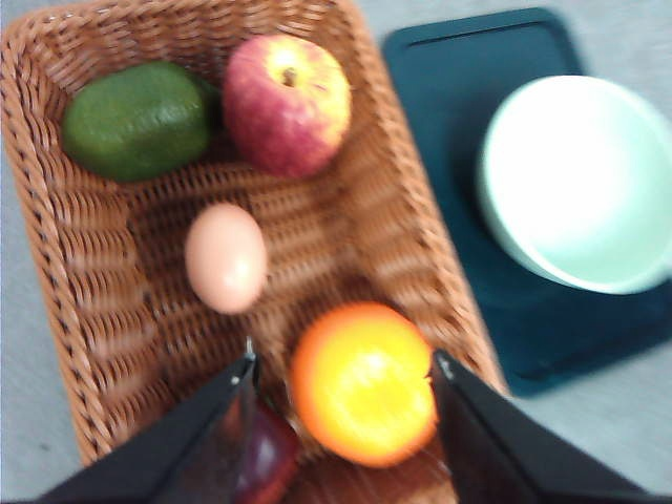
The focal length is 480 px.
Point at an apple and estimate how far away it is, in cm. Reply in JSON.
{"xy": [286, 86], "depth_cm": 24.6}
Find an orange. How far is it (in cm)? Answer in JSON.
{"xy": [362, 398], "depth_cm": 23.2}
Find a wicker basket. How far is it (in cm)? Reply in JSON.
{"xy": [355, 231], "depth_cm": 30.7}
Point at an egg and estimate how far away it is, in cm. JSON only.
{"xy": [225, 249], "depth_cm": 25.0}
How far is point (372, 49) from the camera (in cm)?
28.1
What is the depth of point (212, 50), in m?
0.29
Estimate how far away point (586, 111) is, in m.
0.33
